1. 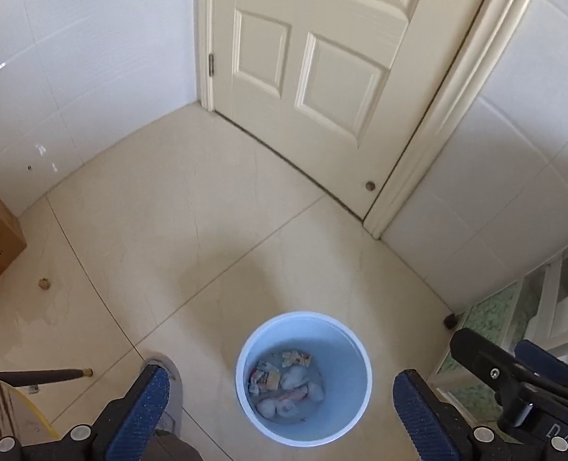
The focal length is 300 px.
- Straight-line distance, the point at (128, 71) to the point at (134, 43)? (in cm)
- 7.8 centimeters
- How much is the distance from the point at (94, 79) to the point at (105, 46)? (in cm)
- 9.1 centimeters
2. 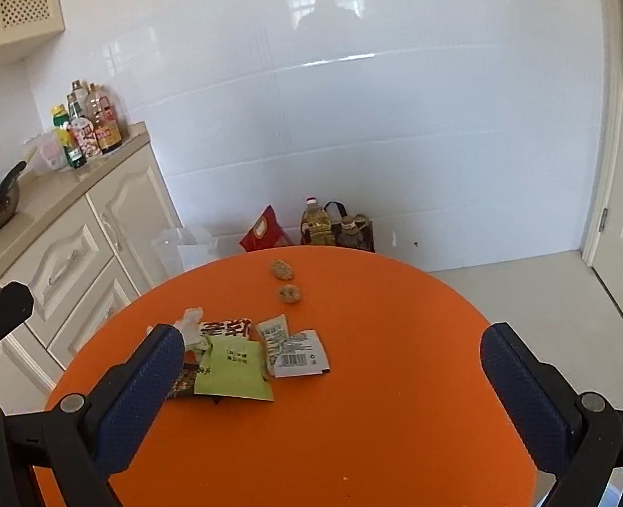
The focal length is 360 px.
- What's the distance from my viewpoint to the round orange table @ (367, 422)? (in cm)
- 31.0 centimeters
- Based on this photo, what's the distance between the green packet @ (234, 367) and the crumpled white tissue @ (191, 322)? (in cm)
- 8.1 centimeters
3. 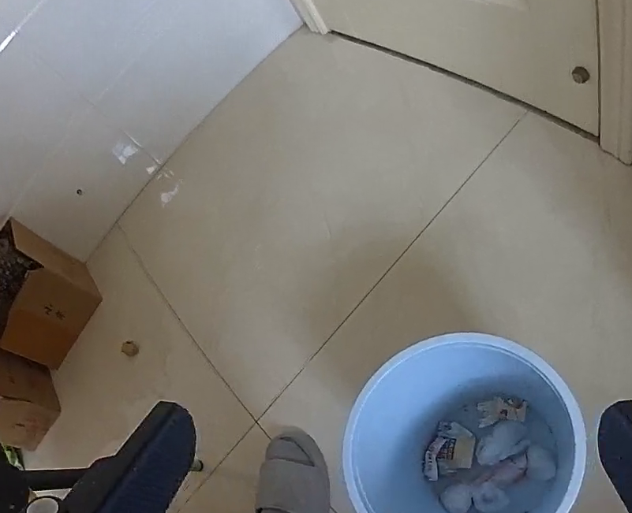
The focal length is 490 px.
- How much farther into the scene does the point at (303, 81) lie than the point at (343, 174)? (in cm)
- 21.4 centimeters
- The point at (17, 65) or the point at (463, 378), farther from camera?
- the point at (17, 65)
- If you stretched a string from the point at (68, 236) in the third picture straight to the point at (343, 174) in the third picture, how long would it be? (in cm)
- 83.1 centimeters
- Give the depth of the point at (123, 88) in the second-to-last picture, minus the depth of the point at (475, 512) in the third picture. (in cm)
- 52.4 centimeters
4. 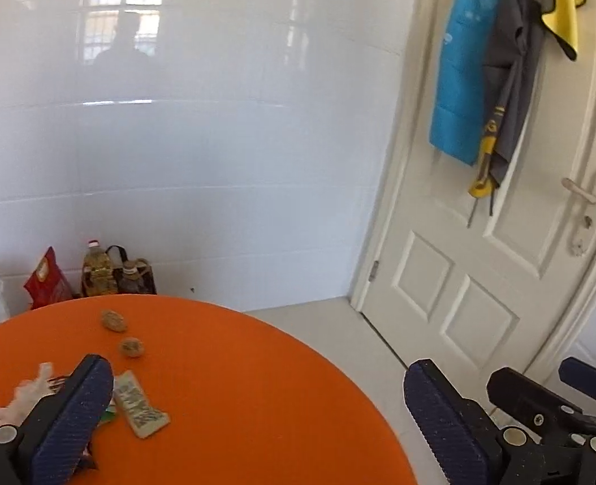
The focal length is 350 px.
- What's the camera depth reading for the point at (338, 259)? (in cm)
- 138.2 centimeters
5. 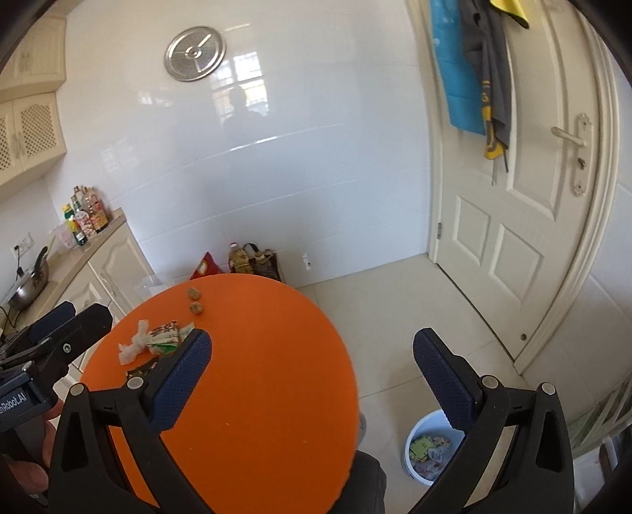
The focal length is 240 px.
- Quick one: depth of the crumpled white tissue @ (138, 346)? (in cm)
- 34.8 centimeters
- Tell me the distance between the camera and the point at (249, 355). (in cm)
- 35.0 centimeters
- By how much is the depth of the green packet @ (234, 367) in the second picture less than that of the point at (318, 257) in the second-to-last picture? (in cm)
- 98.7 centimeters
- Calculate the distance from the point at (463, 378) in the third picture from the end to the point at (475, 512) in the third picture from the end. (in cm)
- 21.2 centimeters
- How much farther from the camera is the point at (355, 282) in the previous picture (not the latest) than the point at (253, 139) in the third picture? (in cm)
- 22.8 centimeters
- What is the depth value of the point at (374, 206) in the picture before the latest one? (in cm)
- 130.7 centimeters
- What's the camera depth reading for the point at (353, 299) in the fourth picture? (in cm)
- 148.5 centimeters
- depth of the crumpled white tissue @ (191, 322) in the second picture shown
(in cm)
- 40.0 centimeters
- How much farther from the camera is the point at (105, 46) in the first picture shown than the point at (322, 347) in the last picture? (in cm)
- 18.3 centimeters
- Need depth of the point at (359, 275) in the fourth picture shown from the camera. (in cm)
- 143.6 centimeters
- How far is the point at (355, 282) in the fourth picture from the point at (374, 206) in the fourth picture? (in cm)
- 33.7 centimeters
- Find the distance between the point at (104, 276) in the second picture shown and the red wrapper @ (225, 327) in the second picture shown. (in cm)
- 77.5 centimeters
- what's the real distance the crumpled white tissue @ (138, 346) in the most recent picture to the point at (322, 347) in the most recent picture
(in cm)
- 33.8 centimeters
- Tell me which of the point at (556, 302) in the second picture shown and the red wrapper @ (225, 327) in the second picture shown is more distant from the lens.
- the point at (556, 302) in the second picture shown
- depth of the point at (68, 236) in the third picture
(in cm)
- 128.8 centimeters
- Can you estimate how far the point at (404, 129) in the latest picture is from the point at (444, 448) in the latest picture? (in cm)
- 146.6 centimeters
